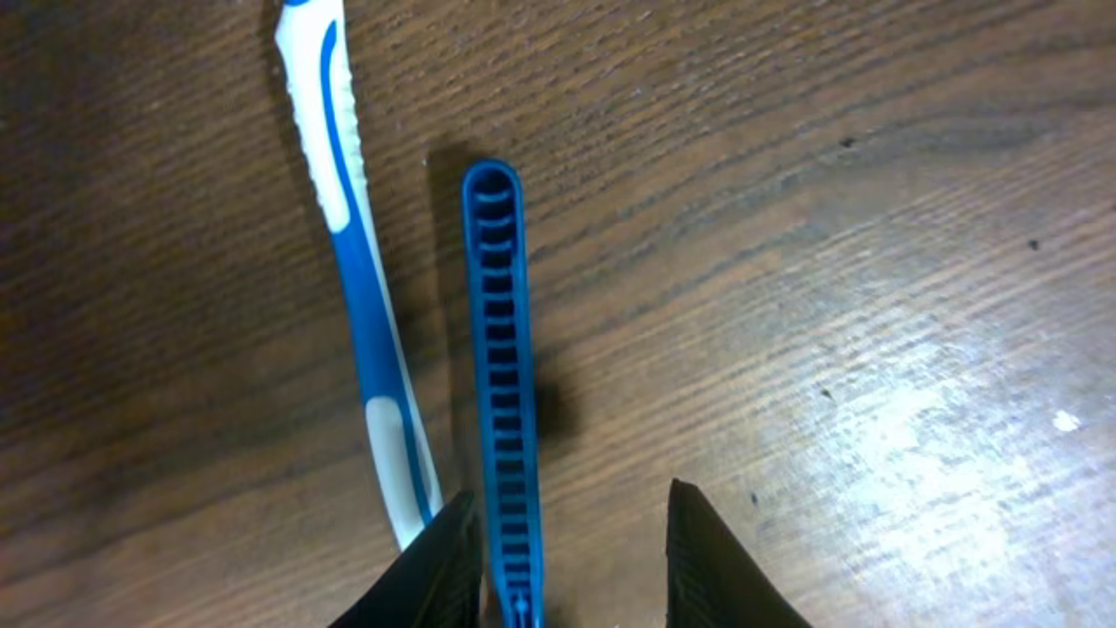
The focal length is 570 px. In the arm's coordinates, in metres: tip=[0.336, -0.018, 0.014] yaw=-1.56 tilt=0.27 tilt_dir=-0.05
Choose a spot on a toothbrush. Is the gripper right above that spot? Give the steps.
Toothbrush: pixel (393, 443)
Going straight down, the gripper lands at: (550, 457)
Gap right in the picture ~ -0.031 m
Gap up in the picture ~ 0.006 m
Picture right, in the arm's axes = (cos(yaw), sin(yaw)) = (cos(-1.56), sin(-1.56)) = (0.011, -1.000)
Picture up, in the arm's axes = (-sin(yaw), cos(yaw)) = (1.000, 0.011)
Move = gap right * picture right + gap up * picture up = -0.031 * (0.011, -1.000) + 0.006 * (1.000, 0.011) = (0.006, 0.031) m
Goal = tip + move = (0.336, -0.018) + (0.006, 0.031) = (0.342, 0.013) m
Length of the move = sqrt(0.006**2 + 0.031**2) = 0.032 m
Lined up (within 0.02 m)? 0.032 >= 0.02, so no
